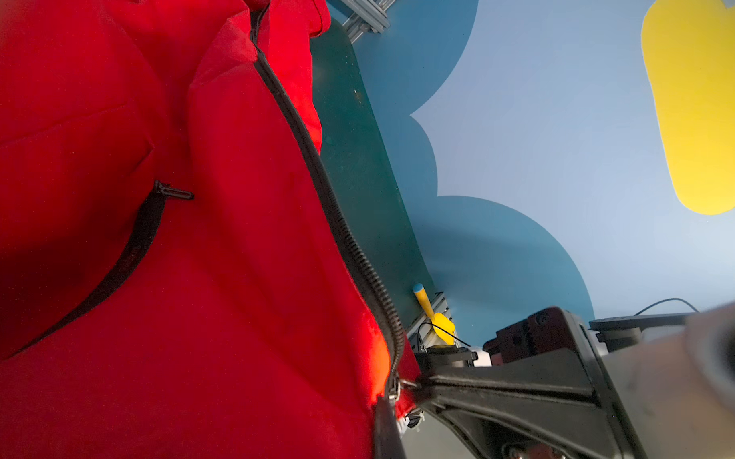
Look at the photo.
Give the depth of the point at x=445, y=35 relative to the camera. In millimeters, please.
668 millimeters, roughly.

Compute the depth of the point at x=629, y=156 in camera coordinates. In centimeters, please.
Its depth is about 52.2 centimeters.

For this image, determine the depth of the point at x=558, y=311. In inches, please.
Estimated at 6.1 inches.

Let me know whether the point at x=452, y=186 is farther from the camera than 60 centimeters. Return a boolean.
true

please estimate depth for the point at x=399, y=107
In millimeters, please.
Approximately 750 millimeters.

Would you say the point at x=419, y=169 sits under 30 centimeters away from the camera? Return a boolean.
false

